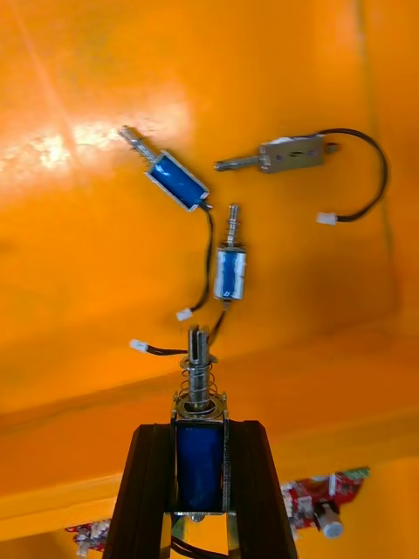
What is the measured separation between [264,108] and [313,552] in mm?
345

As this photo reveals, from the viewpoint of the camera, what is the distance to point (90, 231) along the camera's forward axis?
0.193m

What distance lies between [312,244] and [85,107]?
14.1cm

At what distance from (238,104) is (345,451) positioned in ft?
0.577

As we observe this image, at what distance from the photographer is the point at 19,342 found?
220 mm

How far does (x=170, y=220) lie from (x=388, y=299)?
5.43 inches

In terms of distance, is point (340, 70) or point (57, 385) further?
point (57, 385)

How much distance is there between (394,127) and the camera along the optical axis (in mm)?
167

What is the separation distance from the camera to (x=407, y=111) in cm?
16.7

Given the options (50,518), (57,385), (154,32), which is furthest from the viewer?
(57,385)

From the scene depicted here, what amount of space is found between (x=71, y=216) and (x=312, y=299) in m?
0.148

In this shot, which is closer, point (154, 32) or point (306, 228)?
point (154, 32)

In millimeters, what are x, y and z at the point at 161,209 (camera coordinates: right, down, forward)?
(-22, -34, 188)

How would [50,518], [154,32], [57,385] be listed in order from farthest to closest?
[57,385] > [50,518] > [154,32]

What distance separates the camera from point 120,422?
0.663ft

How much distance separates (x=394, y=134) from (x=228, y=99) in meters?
0.084

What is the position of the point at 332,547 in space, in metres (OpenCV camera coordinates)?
(0.109, 0.231, 0.283)

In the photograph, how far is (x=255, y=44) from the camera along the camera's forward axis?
6.30 inches

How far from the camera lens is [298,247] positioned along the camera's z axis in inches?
7.67

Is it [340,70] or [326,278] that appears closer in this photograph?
[340,70]

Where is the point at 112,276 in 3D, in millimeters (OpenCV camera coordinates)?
(-53, 3, 203)

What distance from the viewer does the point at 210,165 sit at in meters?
0.179

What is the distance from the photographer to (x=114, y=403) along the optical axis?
0.718 feet
